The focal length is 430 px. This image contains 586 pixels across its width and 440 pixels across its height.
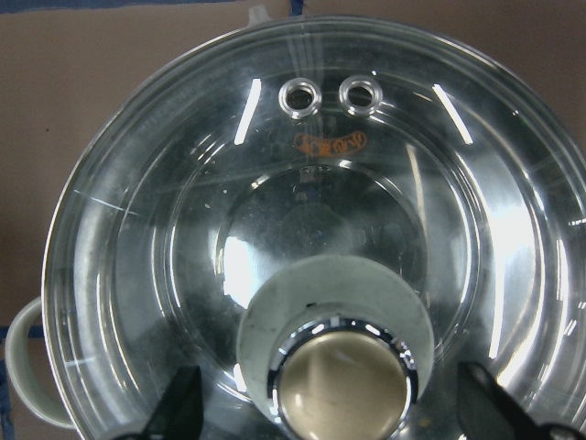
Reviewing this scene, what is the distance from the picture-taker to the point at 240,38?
17.3cm

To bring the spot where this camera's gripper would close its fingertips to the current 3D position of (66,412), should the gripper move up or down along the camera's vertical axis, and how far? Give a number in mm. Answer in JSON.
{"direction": "down", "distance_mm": 36}

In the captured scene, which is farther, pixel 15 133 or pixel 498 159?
pixel 15 133

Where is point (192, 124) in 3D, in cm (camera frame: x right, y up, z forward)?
(-4.6, 4.4, 19.4)

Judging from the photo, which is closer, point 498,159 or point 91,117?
point 498,159

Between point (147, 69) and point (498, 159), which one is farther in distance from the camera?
point (147, 69)

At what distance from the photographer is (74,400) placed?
0.186m

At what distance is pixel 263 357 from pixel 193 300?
0.424 feet

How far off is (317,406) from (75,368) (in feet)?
0.403

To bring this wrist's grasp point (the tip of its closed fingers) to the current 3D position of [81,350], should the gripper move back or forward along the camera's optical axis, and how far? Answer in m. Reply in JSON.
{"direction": "forward", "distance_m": 0.029}

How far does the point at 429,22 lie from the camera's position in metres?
0.293

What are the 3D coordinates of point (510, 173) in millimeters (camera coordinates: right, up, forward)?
(99, 21, 197)

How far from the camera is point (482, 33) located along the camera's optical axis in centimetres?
29.3

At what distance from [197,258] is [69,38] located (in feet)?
0.607

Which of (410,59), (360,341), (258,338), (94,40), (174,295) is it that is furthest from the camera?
(94,40)

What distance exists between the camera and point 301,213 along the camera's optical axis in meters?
0.270

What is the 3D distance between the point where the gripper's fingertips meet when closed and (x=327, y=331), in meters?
0.046

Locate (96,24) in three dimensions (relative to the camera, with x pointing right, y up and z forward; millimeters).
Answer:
(-139, 137, 297)

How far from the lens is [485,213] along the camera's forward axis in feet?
0.757

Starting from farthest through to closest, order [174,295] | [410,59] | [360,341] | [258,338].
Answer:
[174,295] > [410,59] > [258,338] > [360,341]

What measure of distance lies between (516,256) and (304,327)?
0.142m

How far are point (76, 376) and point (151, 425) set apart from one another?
97mm

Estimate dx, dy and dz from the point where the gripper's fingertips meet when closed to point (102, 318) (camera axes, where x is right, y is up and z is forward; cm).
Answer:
(-10.1, 1.2, 3.7)

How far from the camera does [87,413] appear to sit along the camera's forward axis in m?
0.188

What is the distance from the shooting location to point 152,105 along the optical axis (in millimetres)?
176

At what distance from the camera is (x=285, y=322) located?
13.9 centimetres

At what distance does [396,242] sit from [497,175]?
0.082m
